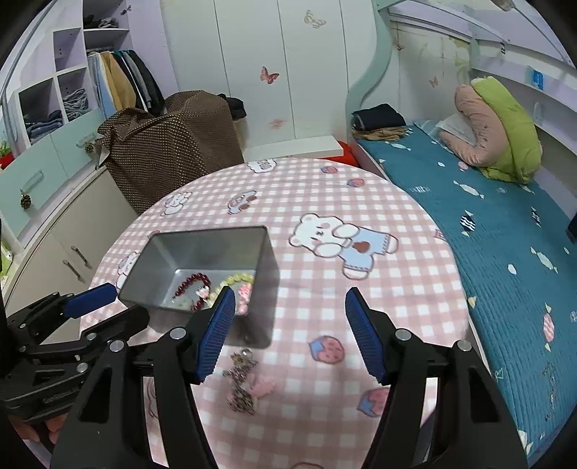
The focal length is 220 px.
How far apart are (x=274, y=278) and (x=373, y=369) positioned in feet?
0.51

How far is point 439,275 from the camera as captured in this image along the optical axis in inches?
8.02

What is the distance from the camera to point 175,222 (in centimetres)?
35.9

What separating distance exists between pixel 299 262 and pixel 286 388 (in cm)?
14.1

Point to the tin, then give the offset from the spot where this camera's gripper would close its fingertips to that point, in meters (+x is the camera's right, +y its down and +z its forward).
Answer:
[202, 253], offset (-0.099, -0.016, 0.112)

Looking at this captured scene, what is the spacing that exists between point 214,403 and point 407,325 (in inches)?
7.45

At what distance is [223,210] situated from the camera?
14.21 inches

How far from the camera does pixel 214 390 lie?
6.14 inches

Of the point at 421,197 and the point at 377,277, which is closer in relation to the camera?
the point at 377,277

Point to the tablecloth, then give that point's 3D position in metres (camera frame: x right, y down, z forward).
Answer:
[360,202], at (0.108, -0.049, 0.321)

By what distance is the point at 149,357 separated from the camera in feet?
0.21

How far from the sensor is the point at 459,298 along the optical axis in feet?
0.58

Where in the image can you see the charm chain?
(242, 400)

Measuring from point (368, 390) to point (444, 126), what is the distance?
151.7 cm

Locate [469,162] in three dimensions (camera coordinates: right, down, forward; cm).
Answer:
(100.5, -39.9, 88.2)

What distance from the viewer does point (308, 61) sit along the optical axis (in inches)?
43.42

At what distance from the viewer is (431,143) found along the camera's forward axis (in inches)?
44.19

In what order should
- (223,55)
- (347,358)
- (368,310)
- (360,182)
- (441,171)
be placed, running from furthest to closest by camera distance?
(223,55) → (441,171) → (360,182) → (347,358) → (368,310)

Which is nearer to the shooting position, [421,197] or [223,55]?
[421,197]

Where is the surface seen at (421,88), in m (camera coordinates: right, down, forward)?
(0.974, -1.070, 1.151)
